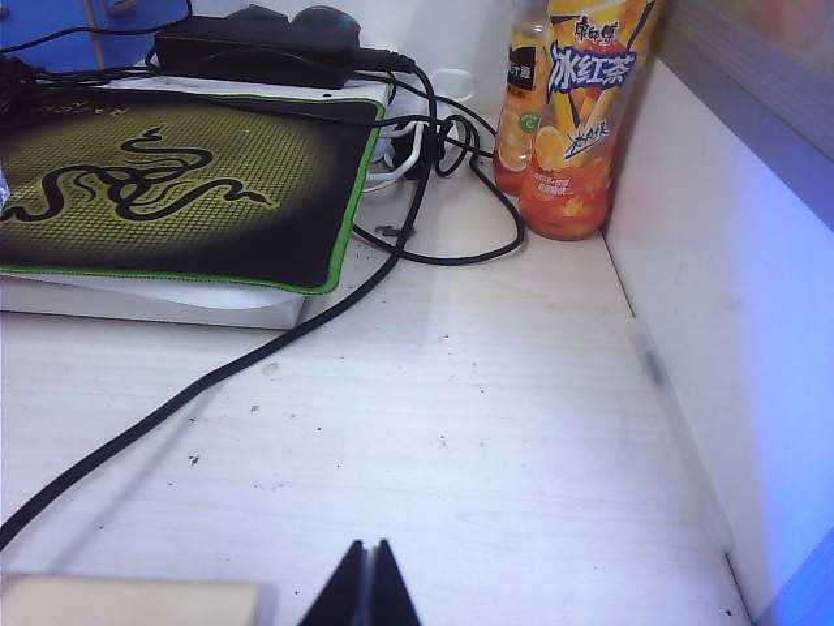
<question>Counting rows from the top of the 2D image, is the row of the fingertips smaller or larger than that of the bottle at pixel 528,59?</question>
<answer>Larger.</answer>
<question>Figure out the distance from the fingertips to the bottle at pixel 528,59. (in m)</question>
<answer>0.399 metres.</answer>
